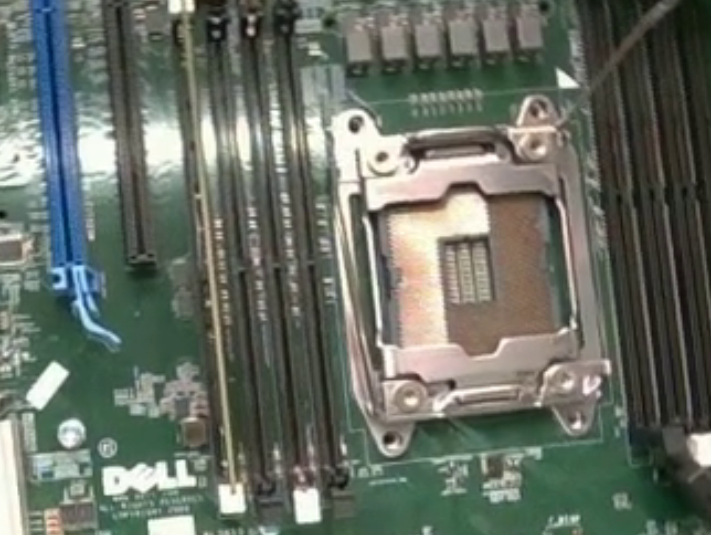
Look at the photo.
- depth to the motherboard located at (186, 222): 25.5 centimeters
- point (157, 476) distance from lens: 24.2 centimeters
- point (486, 21) depth from viewpoint: 27.6 centimeters
